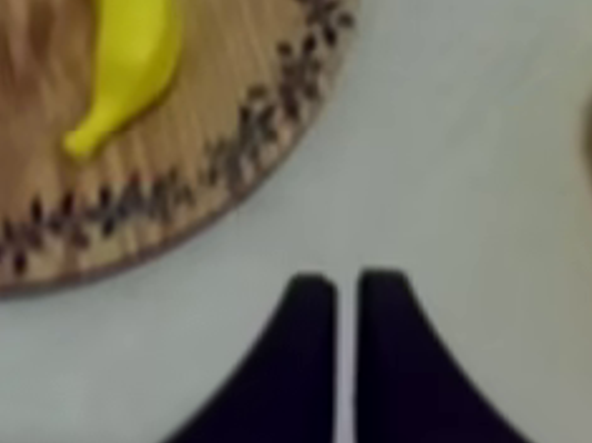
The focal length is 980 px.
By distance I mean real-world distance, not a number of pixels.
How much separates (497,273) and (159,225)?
126 mm

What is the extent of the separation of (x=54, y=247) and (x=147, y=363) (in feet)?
0.16

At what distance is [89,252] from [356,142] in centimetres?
11.2

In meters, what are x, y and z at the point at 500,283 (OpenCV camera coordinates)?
(0.076, 0.024, 0.361)

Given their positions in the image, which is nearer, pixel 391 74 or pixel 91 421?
pixel 91 421

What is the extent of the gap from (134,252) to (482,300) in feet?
0.42

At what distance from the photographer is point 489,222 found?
0.37 metres

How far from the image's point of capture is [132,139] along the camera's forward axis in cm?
34.8

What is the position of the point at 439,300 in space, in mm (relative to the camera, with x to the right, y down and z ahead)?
(52, 29, 355)

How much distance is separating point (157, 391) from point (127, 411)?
12 millimetres

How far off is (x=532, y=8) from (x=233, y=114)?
148 mm

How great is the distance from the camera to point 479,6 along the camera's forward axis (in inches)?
16.07

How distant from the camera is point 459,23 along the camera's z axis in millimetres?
403

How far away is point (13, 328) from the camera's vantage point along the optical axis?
0.32m

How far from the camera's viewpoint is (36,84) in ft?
1.16

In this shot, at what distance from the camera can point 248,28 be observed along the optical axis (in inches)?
14.63

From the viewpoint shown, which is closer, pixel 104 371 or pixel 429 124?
pixel 104 371

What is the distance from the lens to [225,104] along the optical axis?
1.172 ft

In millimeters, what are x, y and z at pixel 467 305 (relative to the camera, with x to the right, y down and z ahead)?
(62, 31, 355)

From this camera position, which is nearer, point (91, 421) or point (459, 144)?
point (91, 421)

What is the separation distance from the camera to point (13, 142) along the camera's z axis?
0.34 metres
